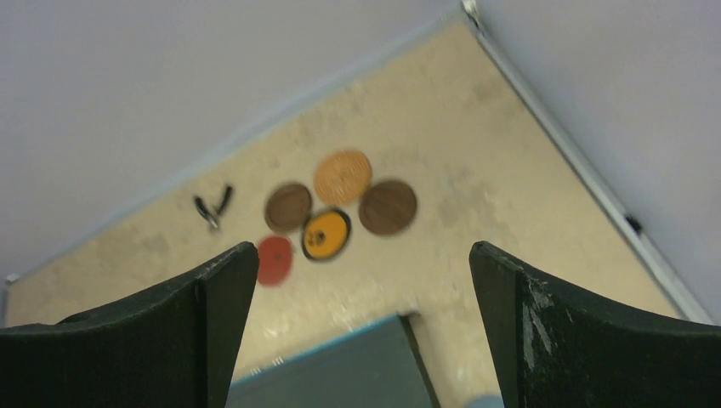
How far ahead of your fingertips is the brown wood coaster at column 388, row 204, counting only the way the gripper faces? 0.271 m.
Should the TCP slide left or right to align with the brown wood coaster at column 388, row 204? Right.
